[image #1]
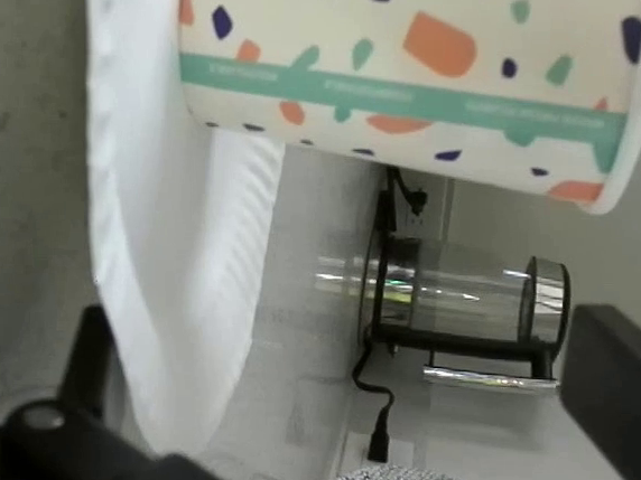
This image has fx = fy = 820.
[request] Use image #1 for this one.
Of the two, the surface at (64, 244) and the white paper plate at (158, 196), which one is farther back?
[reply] The white paper plate at (158, 196) sits farther back.
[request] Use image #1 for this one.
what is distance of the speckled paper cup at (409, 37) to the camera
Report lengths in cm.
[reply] Its depth is about 19.0 centimeters.
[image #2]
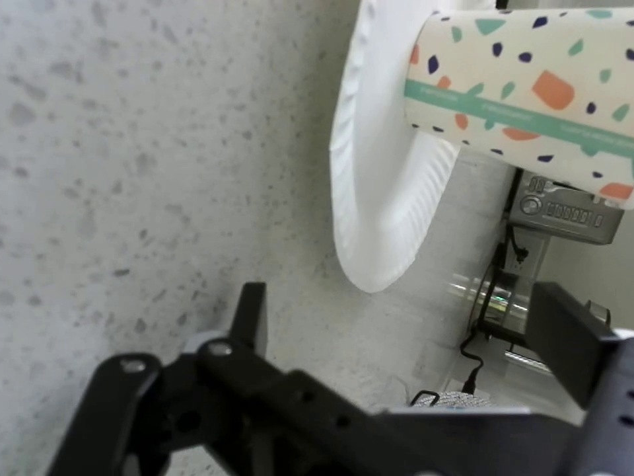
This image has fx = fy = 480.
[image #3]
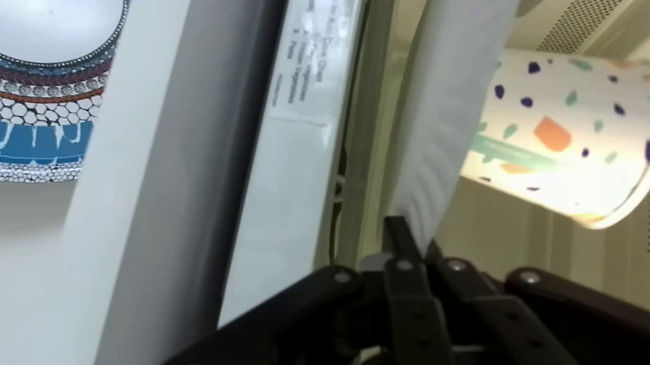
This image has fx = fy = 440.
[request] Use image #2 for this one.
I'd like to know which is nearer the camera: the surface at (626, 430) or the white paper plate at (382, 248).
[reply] The surface at (626, 430), it seems.
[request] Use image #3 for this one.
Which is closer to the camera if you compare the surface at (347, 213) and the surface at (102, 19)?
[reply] That's the surface at (347, 213).
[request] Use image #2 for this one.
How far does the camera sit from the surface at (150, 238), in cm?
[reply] Roughly 11.4 centimeters.
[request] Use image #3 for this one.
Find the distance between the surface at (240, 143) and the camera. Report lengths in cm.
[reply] Close to 20.5 centimeters.
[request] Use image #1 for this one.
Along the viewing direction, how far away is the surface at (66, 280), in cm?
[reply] Looks like 16.5 centimeters.
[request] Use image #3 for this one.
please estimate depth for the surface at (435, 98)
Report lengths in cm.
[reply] It's roughly 14.7 centimeters from the lens.
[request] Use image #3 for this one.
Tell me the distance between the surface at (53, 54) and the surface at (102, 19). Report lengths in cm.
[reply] The distance is about 6.8 centimeters.
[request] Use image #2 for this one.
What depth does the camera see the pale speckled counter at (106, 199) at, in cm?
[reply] The depth is 9.9 centimeters.
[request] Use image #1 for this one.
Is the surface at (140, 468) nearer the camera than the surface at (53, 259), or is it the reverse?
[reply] the surface at (140, 468)
